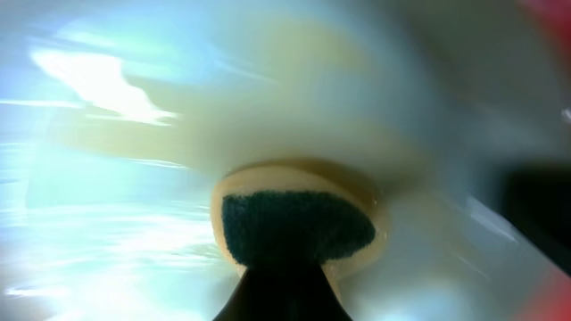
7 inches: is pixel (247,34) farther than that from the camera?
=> No
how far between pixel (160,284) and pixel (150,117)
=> Approximately 2.3 inches
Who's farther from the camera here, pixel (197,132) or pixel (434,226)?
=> Pixel (434,226)
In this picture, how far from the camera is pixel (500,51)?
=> Approximately 3.2 inches
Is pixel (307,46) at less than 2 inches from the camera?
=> No
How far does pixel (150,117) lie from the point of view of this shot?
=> Approximately 2.9 inches
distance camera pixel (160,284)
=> Approximately 3.8 inches
